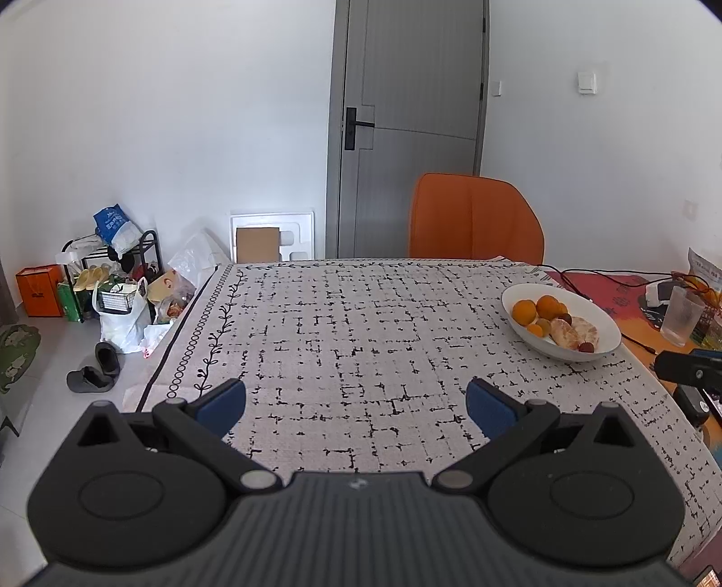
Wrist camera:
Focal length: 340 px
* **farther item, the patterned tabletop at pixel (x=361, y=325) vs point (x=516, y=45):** point (x=516, y=45)
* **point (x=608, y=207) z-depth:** 92 centimetres
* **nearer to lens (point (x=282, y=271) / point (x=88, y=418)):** point (x=88, y=418)
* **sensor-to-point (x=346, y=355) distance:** 40 centimetres
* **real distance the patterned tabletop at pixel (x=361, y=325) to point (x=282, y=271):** 23 centimetres
